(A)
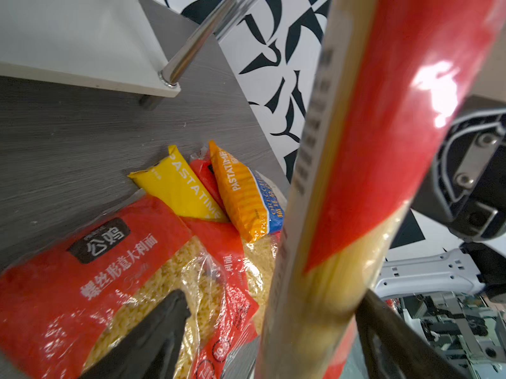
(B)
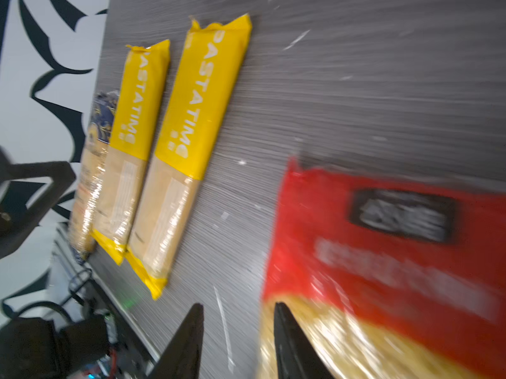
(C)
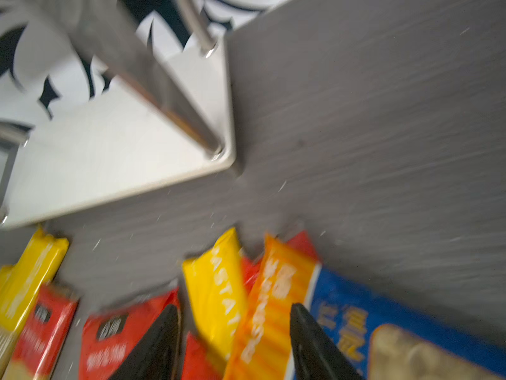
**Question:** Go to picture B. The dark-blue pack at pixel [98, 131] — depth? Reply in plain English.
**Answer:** Around 34.0 centimeters.

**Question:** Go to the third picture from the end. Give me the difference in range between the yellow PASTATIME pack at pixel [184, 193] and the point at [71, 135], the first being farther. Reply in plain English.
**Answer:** Looks like 6.8 centimeters.

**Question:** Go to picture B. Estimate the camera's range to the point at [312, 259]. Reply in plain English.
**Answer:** I'd say 14.0 centimeters.

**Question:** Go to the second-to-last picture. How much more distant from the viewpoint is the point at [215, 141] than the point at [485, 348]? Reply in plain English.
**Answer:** Depth difference is 13.3 centimeters.

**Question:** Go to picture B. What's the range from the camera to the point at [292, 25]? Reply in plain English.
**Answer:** Roughly 20.0 centimeters from the viewpoint.

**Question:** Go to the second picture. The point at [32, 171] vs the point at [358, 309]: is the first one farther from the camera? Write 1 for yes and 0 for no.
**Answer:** 1

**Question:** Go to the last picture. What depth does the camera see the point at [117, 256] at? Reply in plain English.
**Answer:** Depth: 34.1 centimeters.

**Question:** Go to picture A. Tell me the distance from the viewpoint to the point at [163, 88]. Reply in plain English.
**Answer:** 32.7 centimeters.

